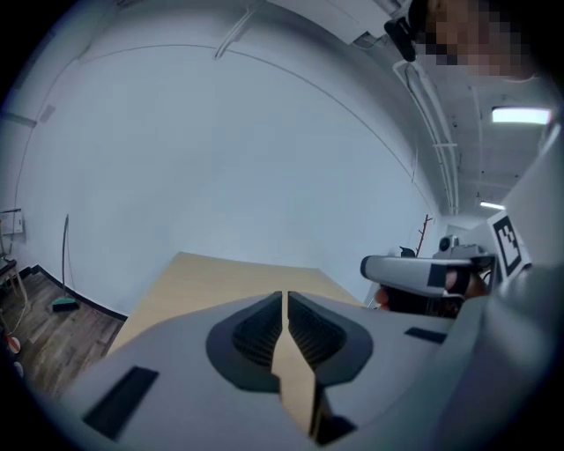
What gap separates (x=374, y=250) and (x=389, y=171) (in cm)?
87.0

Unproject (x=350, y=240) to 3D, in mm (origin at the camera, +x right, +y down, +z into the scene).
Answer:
(595, 132, 1083)

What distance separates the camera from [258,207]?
761mm

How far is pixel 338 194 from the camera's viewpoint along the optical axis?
36.92 inches

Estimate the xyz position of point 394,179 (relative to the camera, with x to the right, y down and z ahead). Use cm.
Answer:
(125.7, -52.4, 118.6)

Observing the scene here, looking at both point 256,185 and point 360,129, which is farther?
point 360,129

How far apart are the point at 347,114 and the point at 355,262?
51.62 inches

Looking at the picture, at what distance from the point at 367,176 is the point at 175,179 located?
1387 millimetres

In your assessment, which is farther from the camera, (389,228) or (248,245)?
(389,228)

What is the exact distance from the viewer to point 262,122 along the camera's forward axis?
651mm

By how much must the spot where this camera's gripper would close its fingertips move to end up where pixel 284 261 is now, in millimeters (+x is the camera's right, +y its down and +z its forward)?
(6, 189, 782)

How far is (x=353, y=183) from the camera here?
971 millimetres

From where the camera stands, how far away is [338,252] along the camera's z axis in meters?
1.06

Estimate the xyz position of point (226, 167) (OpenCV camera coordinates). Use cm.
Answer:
(-30.1, -31.3, 65.0)

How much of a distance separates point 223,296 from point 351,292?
1.37 metres

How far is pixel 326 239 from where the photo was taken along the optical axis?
0.98 m

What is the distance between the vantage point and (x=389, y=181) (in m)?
1.15

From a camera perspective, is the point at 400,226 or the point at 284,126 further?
the point at 400,226

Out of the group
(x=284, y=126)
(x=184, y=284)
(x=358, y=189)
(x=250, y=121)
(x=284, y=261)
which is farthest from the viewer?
(x=358, y=189)

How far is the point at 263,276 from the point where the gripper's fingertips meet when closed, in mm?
636

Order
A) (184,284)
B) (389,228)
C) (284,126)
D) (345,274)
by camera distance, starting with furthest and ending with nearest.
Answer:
(389,228) → (345,274) → (284,126) → (184,284)

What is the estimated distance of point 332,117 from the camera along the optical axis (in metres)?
0.79

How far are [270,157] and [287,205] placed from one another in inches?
12.14

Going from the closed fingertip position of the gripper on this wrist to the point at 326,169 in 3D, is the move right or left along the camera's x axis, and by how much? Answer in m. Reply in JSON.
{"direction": "right", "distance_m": 0.300}

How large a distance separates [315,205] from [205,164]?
71.0 cm

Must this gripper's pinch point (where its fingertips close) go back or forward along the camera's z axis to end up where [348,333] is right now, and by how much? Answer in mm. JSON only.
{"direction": "back", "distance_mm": 55}

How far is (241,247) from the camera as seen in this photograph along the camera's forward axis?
776 mm
